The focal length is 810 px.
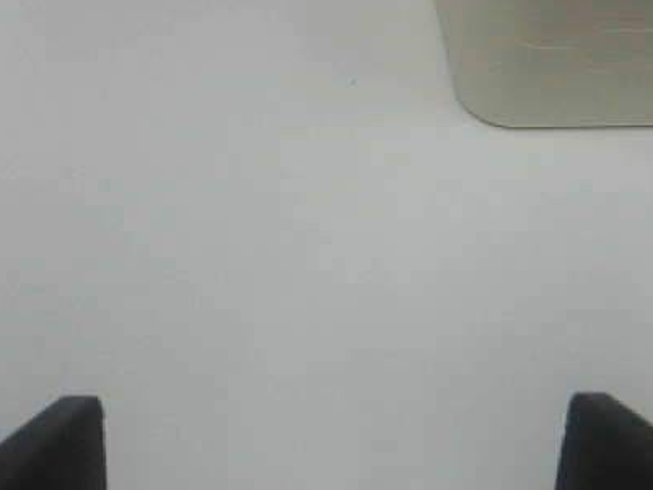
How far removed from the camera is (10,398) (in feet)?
1.054

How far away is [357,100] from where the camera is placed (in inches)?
16.32

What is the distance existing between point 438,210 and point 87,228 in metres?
0.160

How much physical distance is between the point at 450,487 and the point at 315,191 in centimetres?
14.8

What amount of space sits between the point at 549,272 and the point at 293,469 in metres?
0.143

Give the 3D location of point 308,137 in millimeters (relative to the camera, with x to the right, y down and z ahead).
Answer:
(-9, -53, 400)

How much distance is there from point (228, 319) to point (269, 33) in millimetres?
173

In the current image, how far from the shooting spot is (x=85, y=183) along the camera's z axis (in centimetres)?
38.0

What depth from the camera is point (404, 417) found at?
323 millimetres

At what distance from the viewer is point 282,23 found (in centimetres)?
44.2

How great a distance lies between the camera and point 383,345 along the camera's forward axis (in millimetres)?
340

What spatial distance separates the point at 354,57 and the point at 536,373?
0.634 feet

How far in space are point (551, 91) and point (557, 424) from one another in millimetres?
155

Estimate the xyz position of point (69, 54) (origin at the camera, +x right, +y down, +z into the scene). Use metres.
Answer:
(-0.133, -0.098, 0.423)

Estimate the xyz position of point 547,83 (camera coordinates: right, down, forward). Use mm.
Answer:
(103, -75, 378)

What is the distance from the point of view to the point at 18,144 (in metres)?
0.390

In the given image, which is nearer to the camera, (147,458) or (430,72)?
(147,458)

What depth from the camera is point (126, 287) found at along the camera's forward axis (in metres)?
0.350

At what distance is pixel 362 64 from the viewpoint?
428 millimetres
